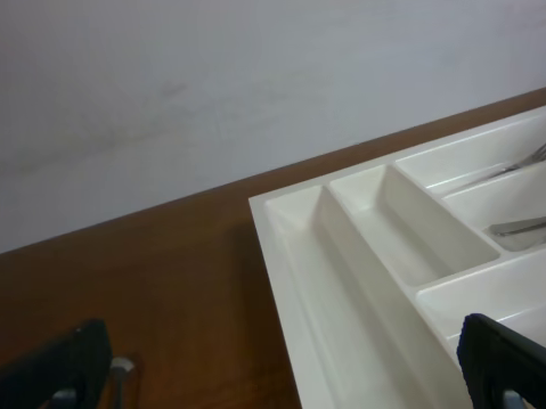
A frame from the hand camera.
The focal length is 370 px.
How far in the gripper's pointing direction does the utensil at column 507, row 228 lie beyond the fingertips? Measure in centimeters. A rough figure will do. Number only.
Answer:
25
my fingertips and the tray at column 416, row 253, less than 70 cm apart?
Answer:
yes
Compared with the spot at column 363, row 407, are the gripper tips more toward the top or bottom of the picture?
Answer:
top
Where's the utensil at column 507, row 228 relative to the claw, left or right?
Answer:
right
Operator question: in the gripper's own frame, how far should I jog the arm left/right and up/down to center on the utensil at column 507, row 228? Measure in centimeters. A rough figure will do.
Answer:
22 right, then 11 down
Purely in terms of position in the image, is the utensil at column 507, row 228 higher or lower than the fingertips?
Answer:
higher
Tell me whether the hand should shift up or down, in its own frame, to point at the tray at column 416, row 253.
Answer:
down
